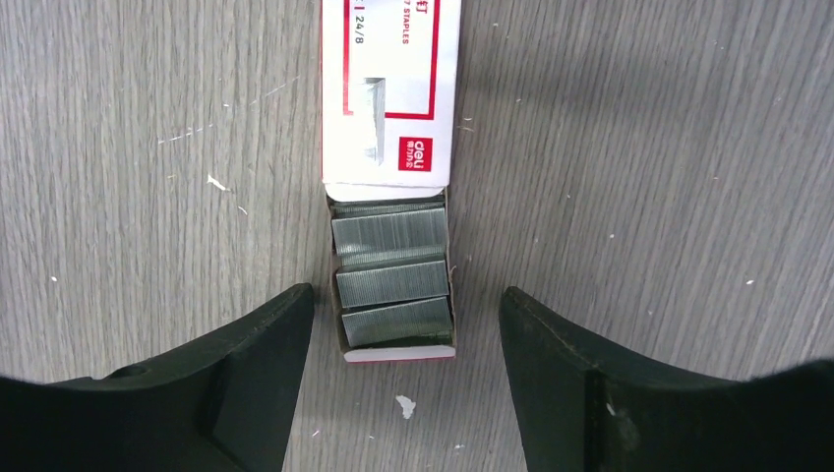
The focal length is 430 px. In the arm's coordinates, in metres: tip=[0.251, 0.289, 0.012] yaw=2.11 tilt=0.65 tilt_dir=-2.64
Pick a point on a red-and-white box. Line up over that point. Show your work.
Red-and-white box: at (389, 38)
Going straight down, the gripper lands at: (403, 292)
Error right in the image: about -0.002 m
Error up in the image: about 0.080 m
Image right, in the arm's axes = (cos(yaw), sin(yaw)) = (cos(2.11), sin(2.11)) = (-0.513, 0.858)
Image up, in the arm's axes = (-sin(yaw), cos(yaw)) = (-0.858, -0.513)
Move = error right * image right + error up * image up = -0.002 * (-0.513, 0.858) + 0.080 * (-0.858, -0.513) = (-0.068, -0.043) m
New position = tip + move = (0.251, 0.289) + (-0.068, -0.043) = (0.183, 0.246) m
Distance to move = sqrt((-0.068)^2 + (-0.043)^2) = 0.080 m
Already lined up (within 0.02 m)? 0.080 >= 0.02, so no
